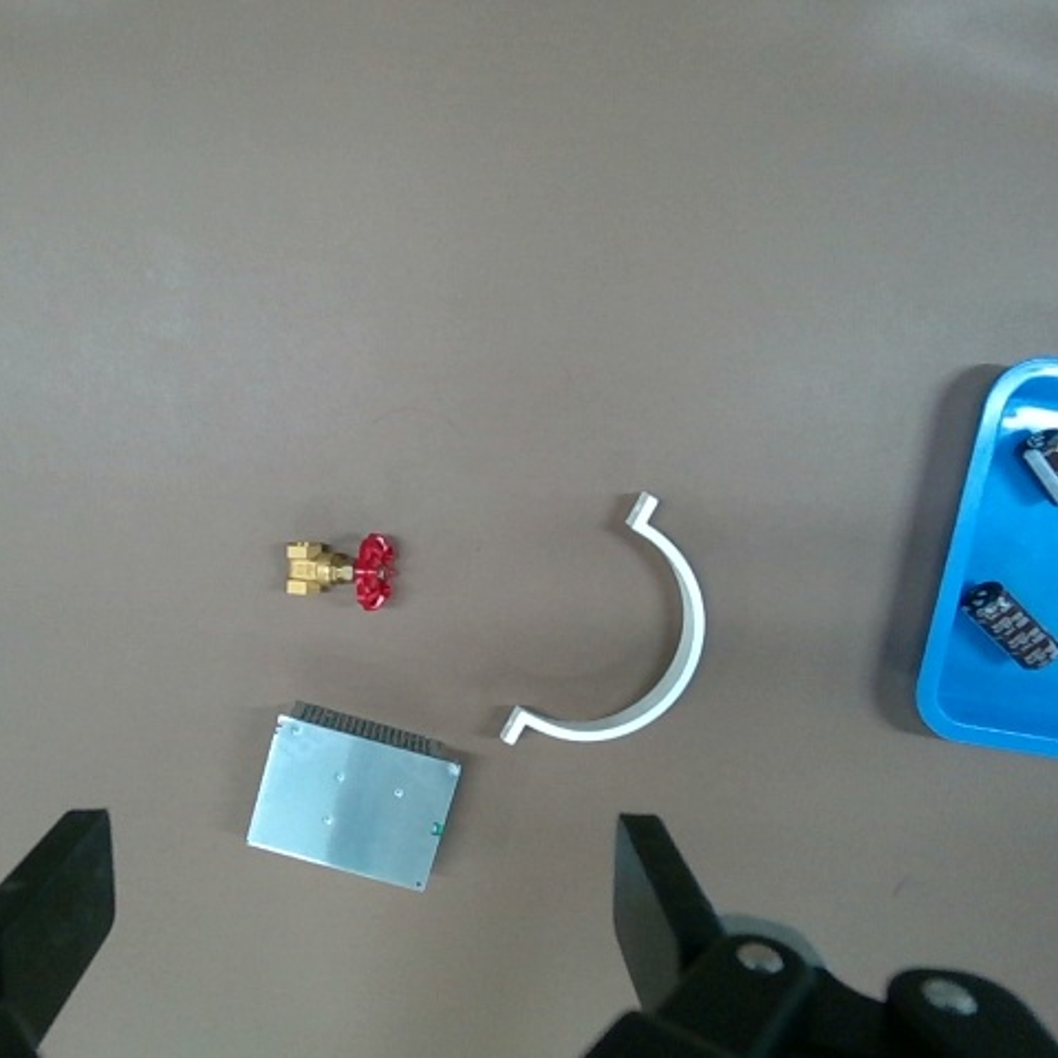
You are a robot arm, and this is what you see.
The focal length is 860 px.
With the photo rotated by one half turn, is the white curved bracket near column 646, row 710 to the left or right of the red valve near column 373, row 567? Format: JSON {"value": "left"}
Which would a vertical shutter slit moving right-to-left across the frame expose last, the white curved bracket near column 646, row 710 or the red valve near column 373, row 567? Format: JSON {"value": "the red valve"}
